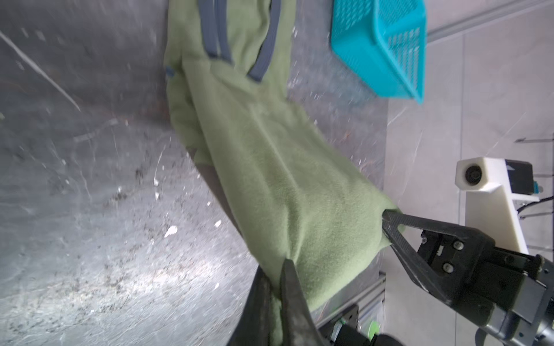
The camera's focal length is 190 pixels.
**How much more remote from the camera is the spot at pixel (376, 124) than the spot at pixel (120, 306)?**
40.3 cm

**How much more remote from the camera is the spot at pixel (486, 88) than the spot at pixel (413, 275)?**
33.7 cm

**How much more remote from the camera is the spot at pixel (408, 163) than the spot at pixel (493, 280)?**
48.6 cm

**How far back from the lens is the spot at pixel (420, 278)?**
18.3 cm

**How far are the spot at pixel (486, 88) and the spot at pixel (493, 280) from each other?**
62.5 cm

**Distance from the spot at pixel (420, 278) to the spot at pixel (376, 124)?**
47.8 cm

